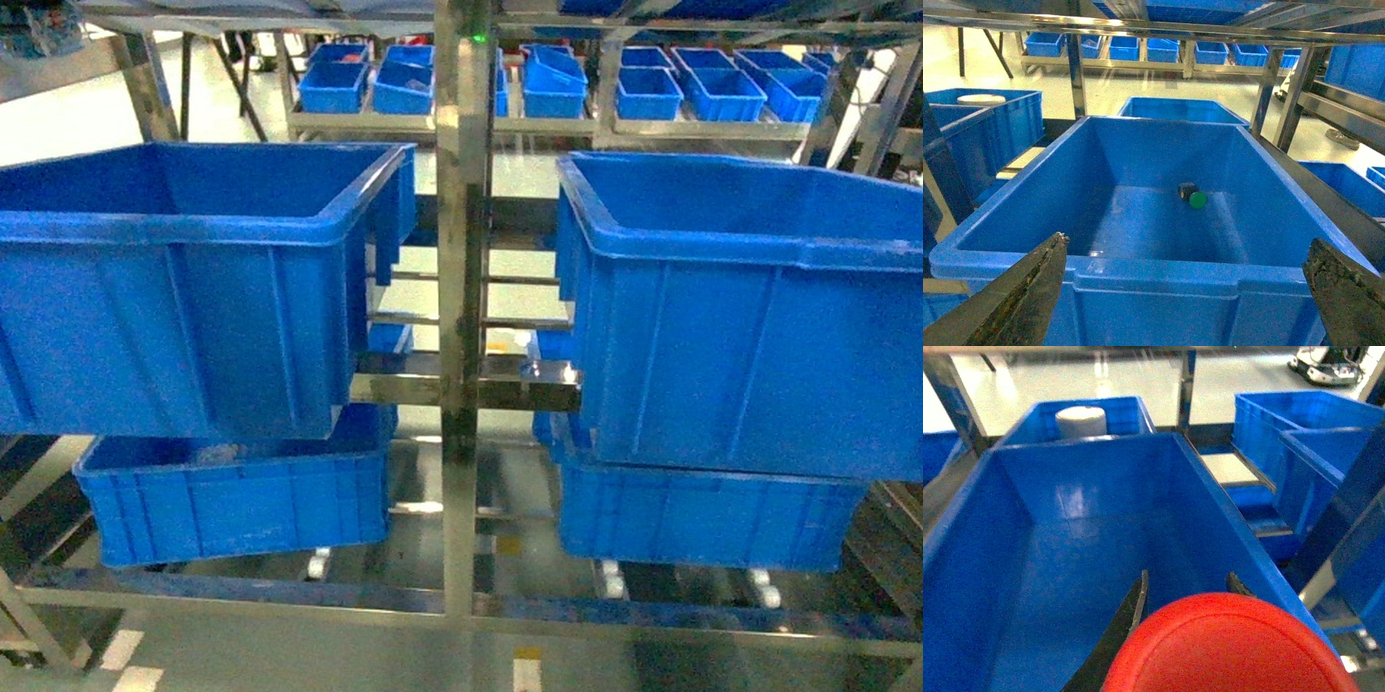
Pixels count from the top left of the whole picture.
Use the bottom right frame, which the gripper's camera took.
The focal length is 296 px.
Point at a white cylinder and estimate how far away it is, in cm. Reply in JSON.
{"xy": [1080, 420], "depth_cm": 80.9}
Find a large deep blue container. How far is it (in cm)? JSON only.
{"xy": [1031, 562], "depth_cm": 52.7}
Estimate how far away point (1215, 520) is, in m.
0.38
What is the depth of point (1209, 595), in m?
0.07
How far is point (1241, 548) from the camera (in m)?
0.32
